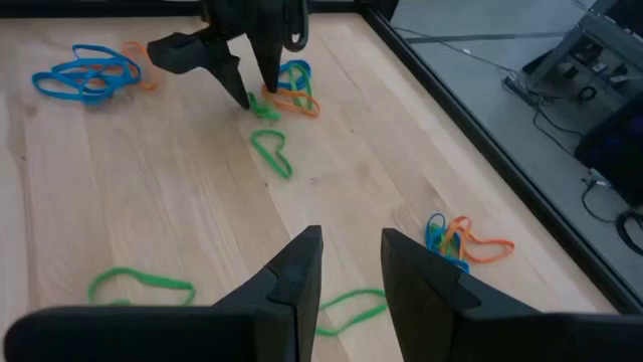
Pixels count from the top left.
Query: Question for the scene: gripper goes 8.7 centimetres ahead in its facing direction — is the black frame rail still beyond it? (Y/N)
Result: Y
Query: To get my fingers lined up with the black frame rail, which way and how far do I move sideways? Give it in cm. Number only. Use signs: + is right.
Result: 31.2
Query: For alignment with the black frame rail, how much vertical motion in the tool frame does the gripper need? Give it in cm. Number only. Positive means up.
Result: -18.6
